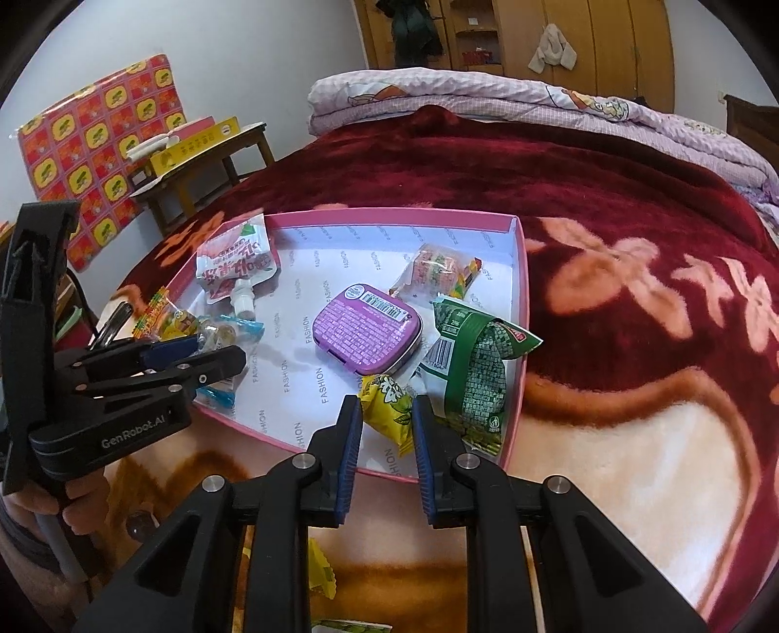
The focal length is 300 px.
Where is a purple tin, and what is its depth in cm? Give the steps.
Location: (365, 335)
Endpoints: (343, 363), (394, 297)
Size in the image = sqrt((394 - 343)^2 + (363 - 297)^2) = 83 px
Real size ≈ 4.8 cm
Depth = focal length * real size / size in the image = 300 * 4.8 / 83 = 17.3 cm
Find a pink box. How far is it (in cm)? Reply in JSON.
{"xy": [517, 389], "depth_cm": 11.4}
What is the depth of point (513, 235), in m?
0.190
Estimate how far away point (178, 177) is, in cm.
81.6
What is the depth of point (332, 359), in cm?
17.5
